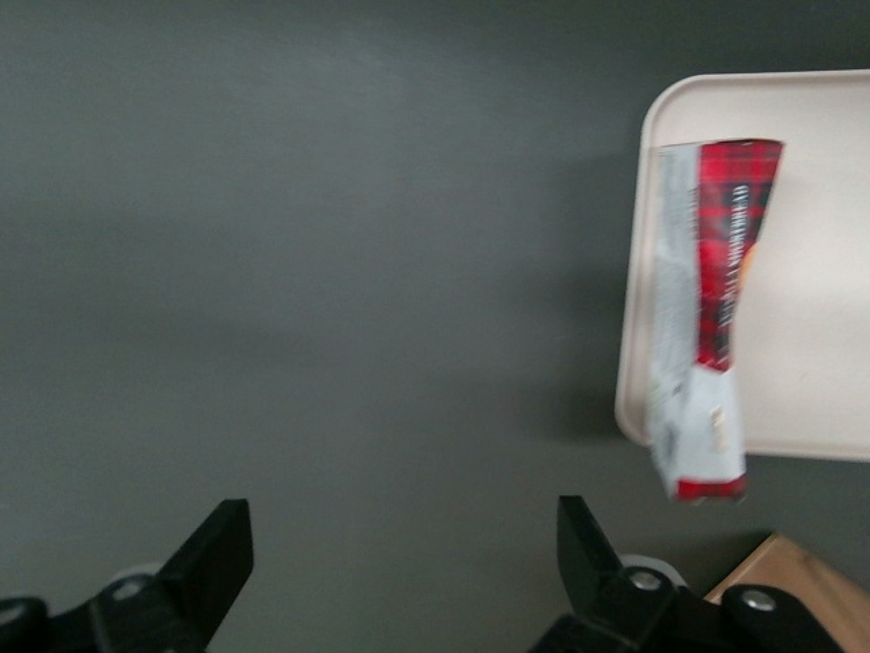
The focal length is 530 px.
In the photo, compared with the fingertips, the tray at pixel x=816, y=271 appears higher.
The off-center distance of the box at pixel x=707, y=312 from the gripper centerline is 6 inches right.
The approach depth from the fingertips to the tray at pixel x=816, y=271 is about 8 inches.
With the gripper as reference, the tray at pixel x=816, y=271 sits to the right.
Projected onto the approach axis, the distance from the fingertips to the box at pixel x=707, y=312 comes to 5 inches.
